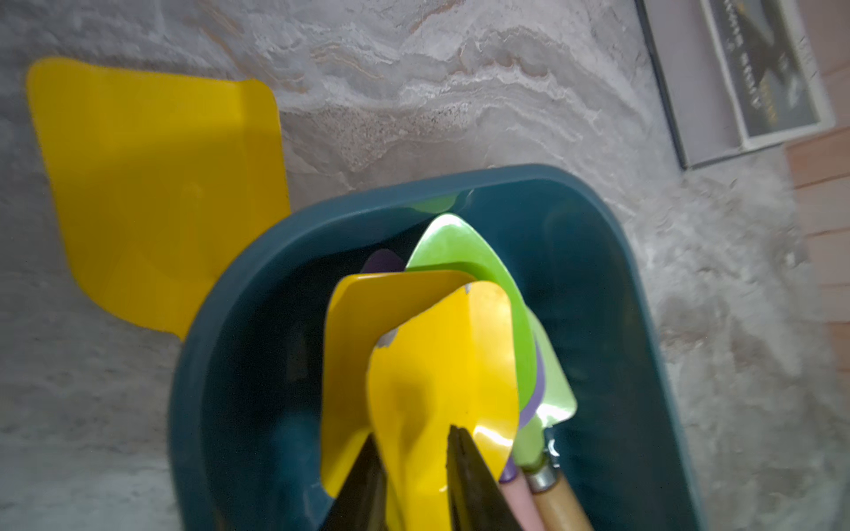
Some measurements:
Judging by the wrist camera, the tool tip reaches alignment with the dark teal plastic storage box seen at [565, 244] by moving up.
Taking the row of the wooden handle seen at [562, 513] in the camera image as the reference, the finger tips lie above it.
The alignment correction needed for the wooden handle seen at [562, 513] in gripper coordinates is 7 cm right and 8 cm down.
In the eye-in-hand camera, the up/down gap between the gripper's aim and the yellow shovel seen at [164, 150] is 8 cm up.
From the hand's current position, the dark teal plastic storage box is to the right.
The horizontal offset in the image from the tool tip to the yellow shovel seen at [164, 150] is 9 cm left.
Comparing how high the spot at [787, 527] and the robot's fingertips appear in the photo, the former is lower.
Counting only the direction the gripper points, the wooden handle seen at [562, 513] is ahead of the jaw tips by 2 cm.
